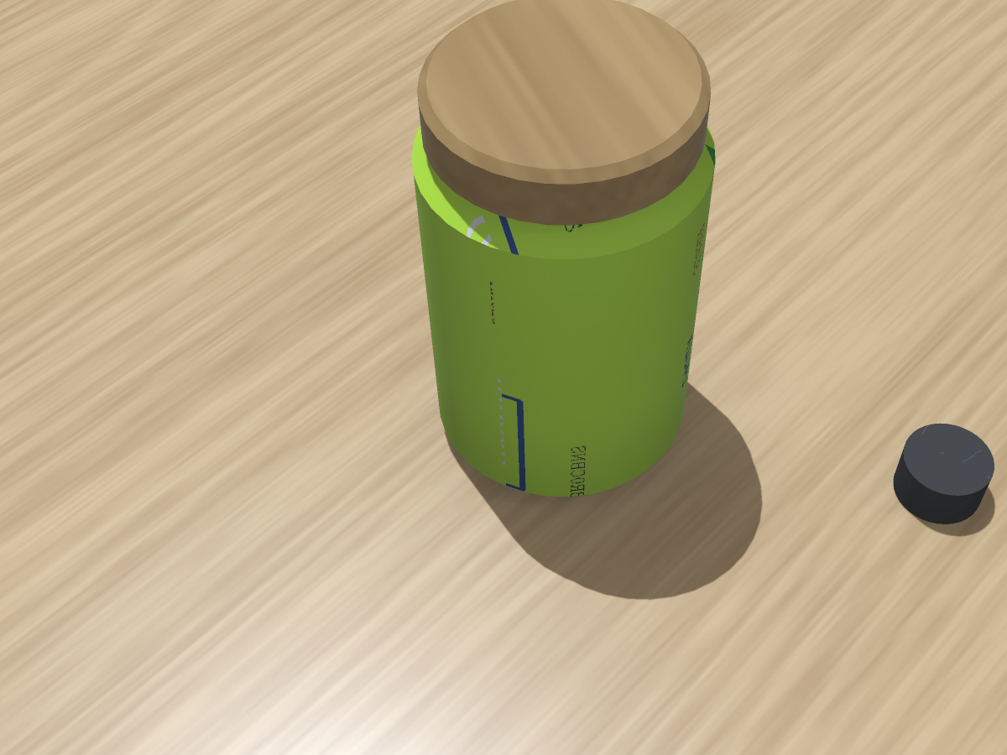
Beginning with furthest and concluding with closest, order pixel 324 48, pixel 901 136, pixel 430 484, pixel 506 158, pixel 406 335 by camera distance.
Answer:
1. pixel 324 48
2. pixel 901 136
3. pixel 406 335
4. pixel 430 484
5. pixel 506 158

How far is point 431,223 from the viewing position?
0.920 feet

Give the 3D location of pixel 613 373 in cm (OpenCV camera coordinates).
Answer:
(2.5, -0.1, 29.7)

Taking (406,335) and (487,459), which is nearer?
(487,459)

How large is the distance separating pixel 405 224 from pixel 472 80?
0.447ft

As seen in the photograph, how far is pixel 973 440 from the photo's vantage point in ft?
1.08

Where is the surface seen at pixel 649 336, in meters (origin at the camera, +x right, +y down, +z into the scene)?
(0.032, -0.009, 0.293)

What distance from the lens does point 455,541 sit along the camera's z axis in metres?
0.33

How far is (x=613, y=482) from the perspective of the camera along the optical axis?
0.33 m

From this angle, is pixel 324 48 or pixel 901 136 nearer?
pixel 901 136

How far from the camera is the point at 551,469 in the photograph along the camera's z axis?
0.32 metres

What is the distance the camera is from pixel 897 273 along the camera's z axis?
385 millimetres

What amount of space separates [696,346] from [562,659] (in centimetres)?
10.4

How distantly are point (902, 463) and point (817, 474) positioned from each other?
0.073 feet

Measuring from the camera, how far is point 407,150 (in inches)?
16.76

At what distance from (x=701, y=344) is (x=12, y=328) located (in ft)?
0.65

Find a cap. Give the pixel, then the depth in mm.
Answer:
[943,473], 325 mm

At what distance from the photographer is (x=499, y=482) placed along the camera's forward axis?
335mm
